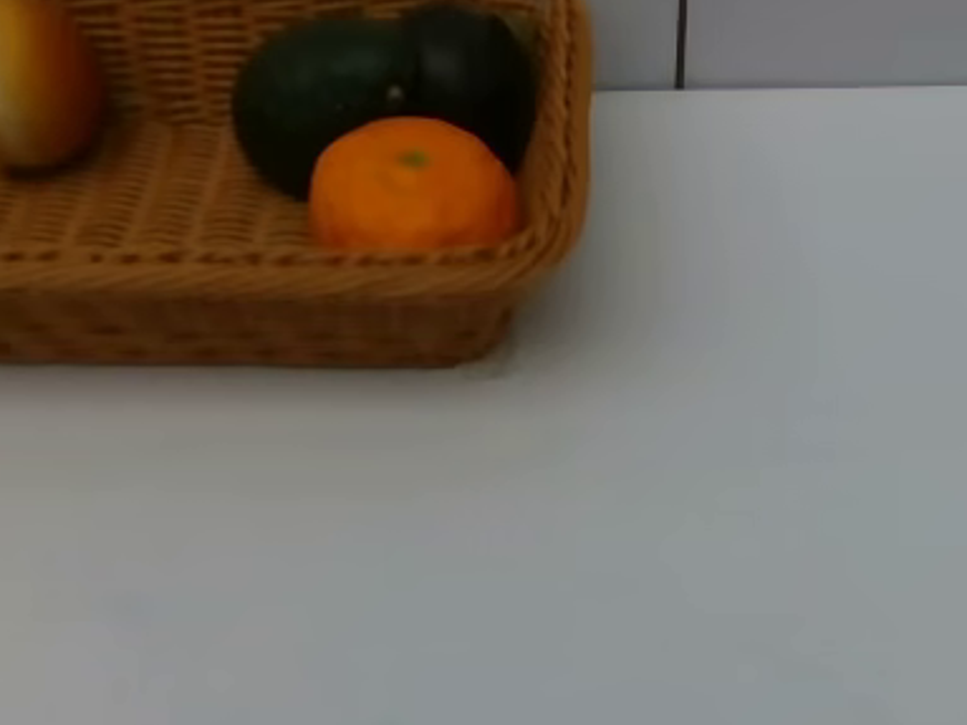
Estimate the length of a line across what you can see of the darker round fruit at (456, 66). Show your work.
Actual span ≈ 5.4 cm
Endpoints: (407, 38), (535, 110)
Span in pixels = √((535 − 407)² + (110 − 38)²) = 147 px
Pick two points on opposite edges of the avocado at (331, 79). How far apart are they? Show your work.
Actual span ≈ 7.7 cm
Endpoints: (244, 151), (399, 25)
Span in pixels = √((399 − 244)² + (151 − 25)²) = 200 px
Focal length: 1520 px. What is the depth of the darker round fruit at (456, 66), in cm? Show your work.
Depth = focal length × actual span ÷ span in pixels = 1520 × 5.4 ÷ 147 = 55.8 cm
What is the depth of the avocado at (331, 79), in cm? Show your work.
Depth = focal length × actual span ÷ span in pixels = 1520 × 7.7 ÷ 200 = 58.5 cm
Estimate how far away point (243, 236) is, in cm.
59.9
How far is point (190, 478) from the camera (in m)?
0.52
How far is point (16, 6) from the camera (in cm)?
59.6
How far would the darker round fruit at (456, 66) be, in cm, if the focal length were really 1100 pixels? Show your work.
Depth = focal length × actual span ÷ span in pixels = 1100 × 5.4 ÷ 147 = 40.4 cm
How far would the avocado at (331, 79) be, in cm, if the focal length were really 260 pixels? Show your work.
Depth = focal length × actual span ÷ span in pixels = 260 × 7.7 ÷ 200 = 10.0 cm
